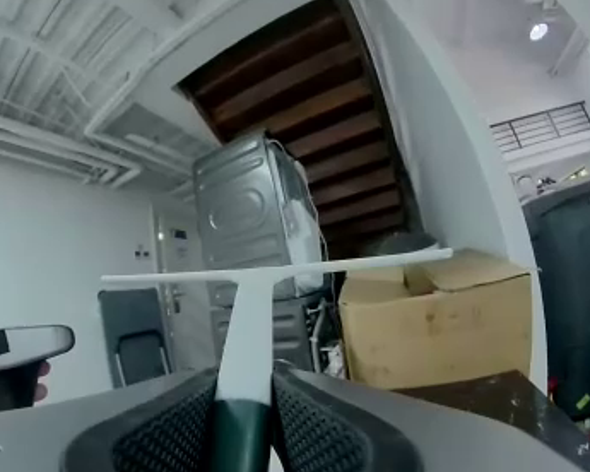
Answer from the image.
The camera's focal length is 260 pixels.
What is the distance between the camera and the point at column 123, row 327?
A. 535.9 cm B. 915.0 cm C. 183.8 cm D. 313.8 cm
C
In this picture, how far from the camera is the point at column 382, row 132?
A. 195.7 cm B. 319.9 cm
A
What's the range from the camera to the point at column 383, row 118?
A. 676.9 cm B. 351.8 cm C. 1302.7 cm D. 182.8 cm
D
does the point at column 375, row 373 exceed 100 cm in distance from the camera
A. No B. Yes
A
